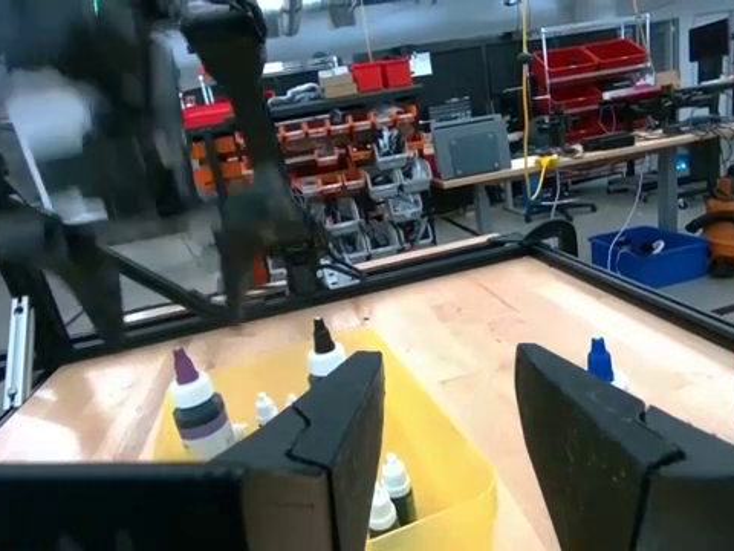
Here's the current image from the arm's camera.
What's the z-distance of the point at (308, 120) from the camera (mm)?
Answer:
Maybe 2168 millimeters.
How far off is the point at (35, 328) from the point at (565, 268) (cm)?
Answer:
Best guess: 73.1 centimeters.
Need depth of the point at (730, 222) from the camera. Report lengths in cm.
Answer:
The depth is 238.2 centimeters.
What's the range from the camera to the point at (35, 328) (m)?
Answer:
0.689 meters or so.
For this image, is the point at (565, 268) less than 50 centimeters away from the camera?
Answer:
No.
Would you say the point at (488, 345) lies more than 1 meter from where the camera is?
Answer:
No.
